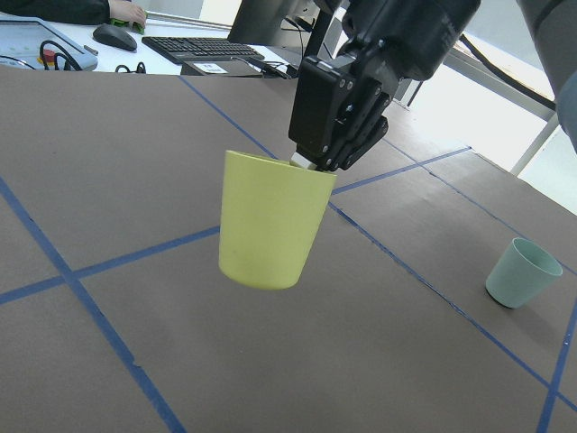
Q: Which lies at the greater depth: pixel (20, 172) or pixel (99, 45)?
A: pixel (99, 45)
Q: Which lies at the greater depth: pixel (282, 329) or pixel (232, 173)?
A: pixel (282, 329)
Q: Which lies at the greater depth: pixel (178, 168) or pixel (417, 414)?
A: pixel (178, 168)
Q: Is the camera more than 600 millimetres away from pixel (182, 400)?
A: no
